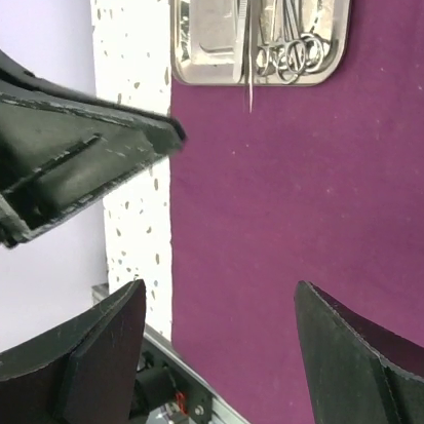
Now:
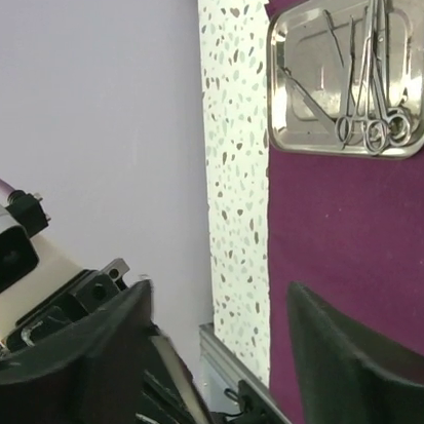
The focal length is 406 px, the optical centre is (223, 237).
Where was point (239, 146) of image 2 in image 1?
[136, 85]
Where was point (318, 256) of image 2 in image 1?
[224, 195]
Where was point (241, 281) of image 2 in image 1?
[139, 233]
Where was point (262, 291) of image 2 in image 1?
[163, 240]
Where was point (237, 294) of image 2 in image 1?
[135, 247]
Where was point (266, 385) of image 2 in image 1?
[168, 338]
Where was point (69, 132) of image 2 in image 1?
out of view
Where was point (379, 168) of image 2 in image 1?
[288, 98]
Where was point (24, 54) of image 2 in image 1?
out of view
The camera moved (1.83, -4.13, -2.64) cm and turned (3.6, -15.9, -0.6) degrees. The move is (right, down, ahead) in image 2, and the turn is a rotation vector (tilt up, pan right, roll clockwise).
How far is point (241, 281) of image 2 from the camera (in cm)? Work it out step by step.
In image 1: (139, 233)
Lens distortion: small
With the camera's turn undone = (139, 233) rotated by (-3.6, 15.9, 0.6) degrees = (253, 258)
Disparity in y = 258 - 281 = -23 px
Pixels from centre = 258 - 237 = 21 px
Depth = (focal length × move down - pixels from centre × move ahead) / disparity = (406 × (-4.13) - 21 × (-2.64)) / (-23) = (-1676.78 - (-55.44)) / (-23) = -1621.34 / (-23) = 70.5 cm
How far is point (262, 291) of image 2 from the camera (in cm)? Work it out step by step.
In image 1: (163, 240)
Lens distortion: small
With the camera's turn undone = (163, 240) rotated by (-3.6, 15.9, 0.6) degrees = (276, 266)
Disparity in y = 266 - 291 = -25 px
Pixels from centre = 266 - 237 = 29 px
Depth = (focal length × move down - pixels from centre × move ahead) / disparity = (406 × (-4.13) - 29 × (-2.64)) / (-25) = (-1676.78 - (-76.56)) / (-25) = -1600.22 / (-25) = 64.0 cm
